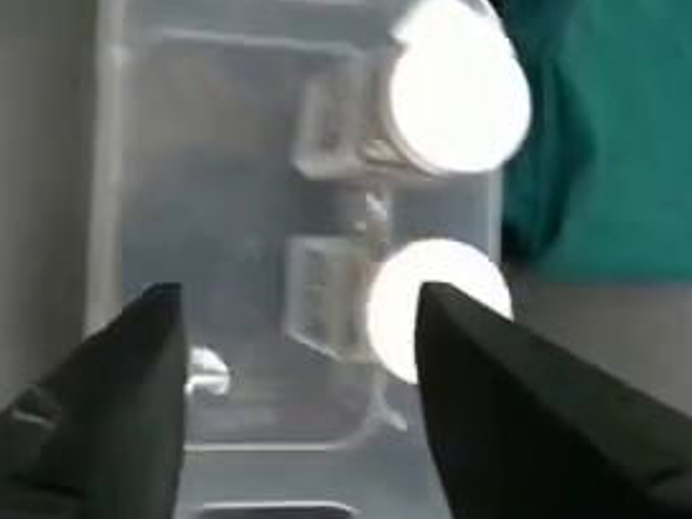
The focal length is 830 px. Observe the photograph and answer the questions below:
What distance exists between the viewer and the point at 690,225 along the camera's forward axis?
0.39m

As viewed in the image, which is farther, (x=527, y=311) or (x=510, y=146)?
(x=527, y=311)

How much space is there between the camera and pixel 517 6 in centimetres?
37.6

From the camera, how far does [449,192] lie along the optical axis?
0.32m

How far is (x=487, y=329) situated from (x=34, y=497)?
2.10 inches

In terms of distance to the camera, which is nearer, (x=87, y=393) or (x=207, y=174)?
(x=87, y=393)

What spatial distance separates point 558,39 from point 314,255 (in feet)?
0.48

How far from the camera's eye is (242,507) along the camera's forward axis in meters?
0.30

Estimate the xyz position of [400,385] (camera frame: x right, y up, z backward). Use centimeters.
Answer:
(2.2, -5.2, -36.1)

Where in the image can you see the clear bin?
(169, 169)

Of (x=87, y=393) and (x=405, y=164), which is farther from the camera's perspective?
(x=405, y=164)

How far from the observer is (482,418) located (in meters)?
0.09

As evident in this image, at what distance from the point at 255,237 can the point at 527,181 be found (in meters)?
0.12

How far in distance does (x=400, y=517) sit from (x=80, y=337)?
0.14 meters

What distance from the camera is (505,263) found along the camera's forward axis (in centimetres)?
39.0

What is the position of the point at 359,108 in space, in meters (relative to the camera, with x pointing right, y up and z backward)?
(0.004, 0.052, -0.281)

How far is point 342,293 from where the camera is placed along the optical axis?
0.28 m

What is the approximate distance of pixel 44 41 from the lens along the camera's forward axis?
0.32 meters
